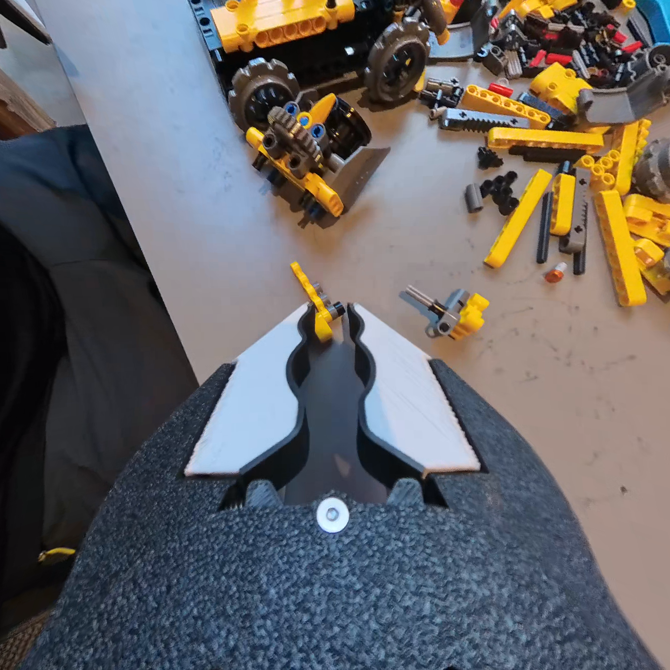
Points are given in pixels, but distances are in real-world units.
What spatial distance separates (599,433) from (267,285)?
0.20m

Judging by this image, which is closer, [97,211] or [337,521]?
[337,521]

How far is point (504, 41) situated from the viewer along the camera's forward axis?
186 mm

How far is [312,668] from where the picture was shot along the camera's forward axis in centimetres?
3.6

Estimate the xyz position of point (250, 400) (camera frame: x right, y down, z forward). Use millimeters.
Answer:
(-24, 19, 80)

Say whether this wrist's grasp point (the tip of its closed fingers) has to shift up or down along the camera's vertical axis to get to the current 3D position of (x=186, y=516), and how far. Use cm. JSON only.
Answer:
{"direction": "down", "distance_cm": 4.9}

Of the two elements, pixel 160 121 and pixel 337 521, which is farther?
pixel 160 121

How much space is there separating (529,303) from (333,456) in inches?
5.49

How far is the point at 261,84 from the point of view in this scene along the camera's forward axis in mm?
142

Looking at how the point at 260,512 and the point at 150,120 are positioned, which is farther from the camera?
the point at 150,120

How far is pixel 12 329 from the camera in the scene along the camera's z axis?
198 millimetres

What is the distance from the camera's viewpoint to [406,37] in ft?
0.49

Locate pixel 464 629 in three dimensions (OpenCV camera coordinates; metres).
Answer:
(0.018, 0.041, 0.039)

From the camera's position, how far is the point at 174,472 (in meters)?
0.06

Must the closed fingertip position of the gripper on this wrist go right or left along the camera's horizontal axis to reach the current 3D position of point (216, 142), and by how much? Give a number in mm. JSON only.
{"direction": "left", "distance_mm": 74}

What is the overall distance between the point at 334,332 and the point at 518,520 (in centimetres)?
11.4

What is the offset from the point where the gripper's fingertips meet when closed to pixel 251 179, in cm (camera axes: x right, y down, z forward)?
(-5.1, -8.1, 1.9)

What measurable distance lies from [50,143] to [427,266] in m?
0.40

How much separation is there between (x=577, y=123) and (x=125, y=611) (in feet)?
0.95

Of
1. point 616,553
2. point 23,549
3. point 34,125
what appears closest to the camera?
point 616,553

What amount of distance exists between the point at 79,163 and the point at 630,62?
46.4 centimetres

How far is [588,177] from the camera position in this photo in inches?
6.65

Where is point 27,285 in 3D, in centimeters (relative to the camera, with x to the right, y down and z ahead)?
(-23.8, -3.8, 21.8)

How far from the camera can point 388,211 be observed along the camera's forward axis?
0.560 ft

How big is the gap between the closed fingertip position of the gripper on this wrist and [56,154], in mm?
353

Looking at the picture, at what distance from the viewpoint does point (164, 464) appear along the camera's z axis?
0.06 meters

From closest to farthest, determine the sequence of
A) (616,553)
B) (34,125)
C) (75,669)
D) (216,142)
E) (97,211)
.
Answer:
(75,669)
(616,553)
(216,142)
(97,211)
(34,125)
